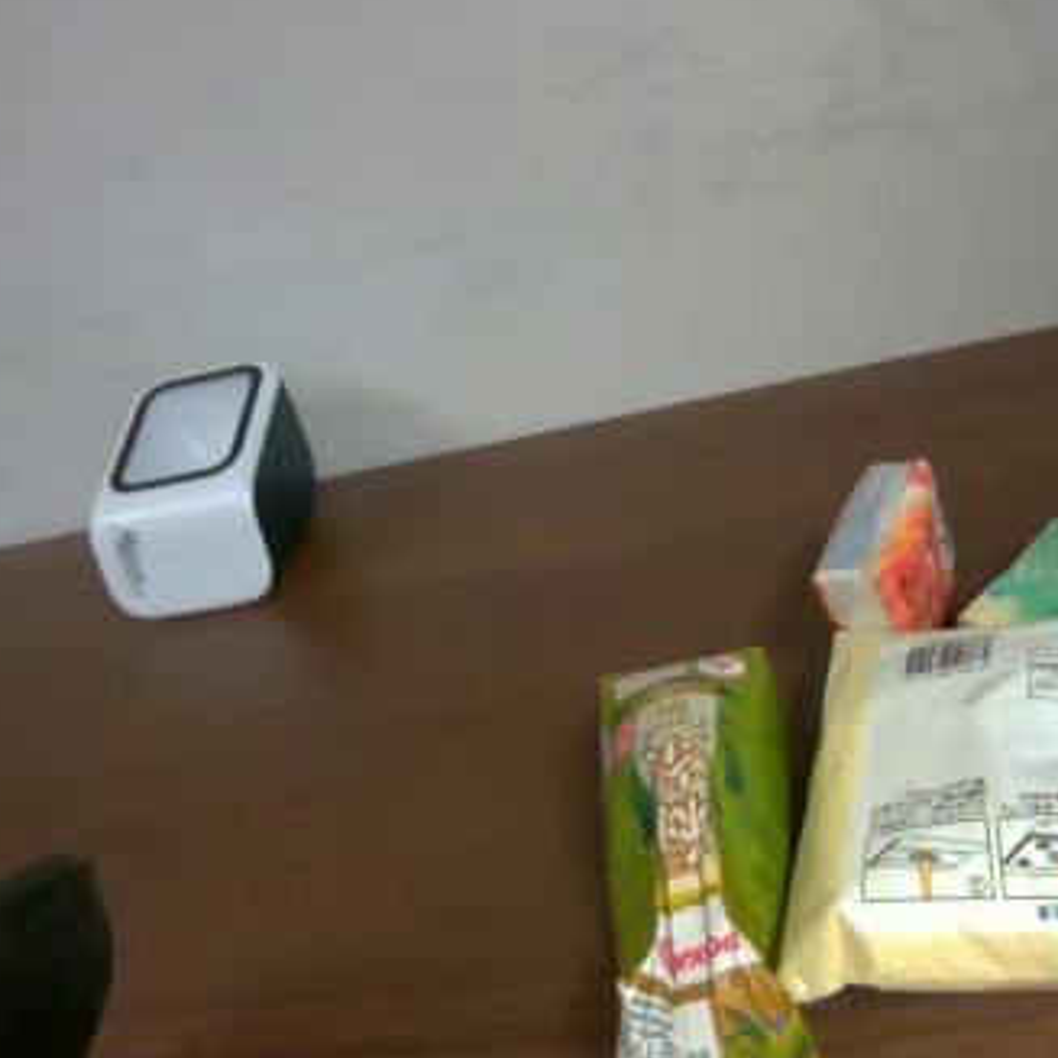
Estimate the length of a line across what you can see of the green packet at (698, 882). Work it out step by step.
Physical span ~ 4.7 cm
Edge pixels: (610, 893), (787, 872)
Span in the image = sqrt((787 - 610)**2 + (893 - 872)**2) = 178 px
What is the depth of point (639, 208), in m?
0.578
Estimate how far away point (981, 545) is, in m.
0.436
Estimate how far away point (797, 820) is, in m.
0.326
